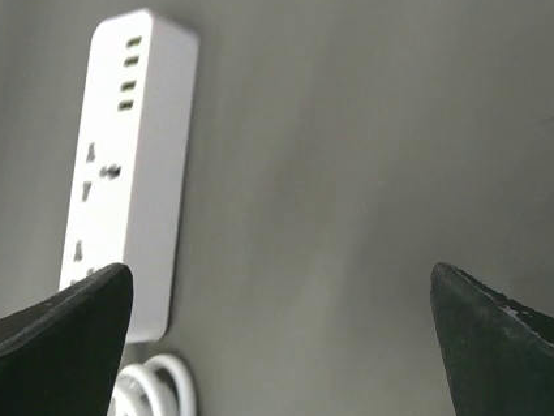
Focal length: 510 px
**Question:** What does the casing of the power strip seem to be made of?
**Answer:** White plastic

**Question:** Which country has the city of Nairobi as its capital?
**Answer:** Nairobi is the capital of Kenya.

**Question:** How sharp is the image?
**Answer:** The image is rather soft and slightly blurry, with few fine details visible.

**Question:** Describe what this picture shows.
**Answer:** A white power strip with several sockets and a coiled white cord lies on a plain grey surface, with two dark gripper fingers at the lower edges of the view.

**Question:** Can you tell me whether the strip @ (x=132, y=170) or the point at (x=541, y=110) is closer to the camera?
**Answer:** point at (x=541, y=110)

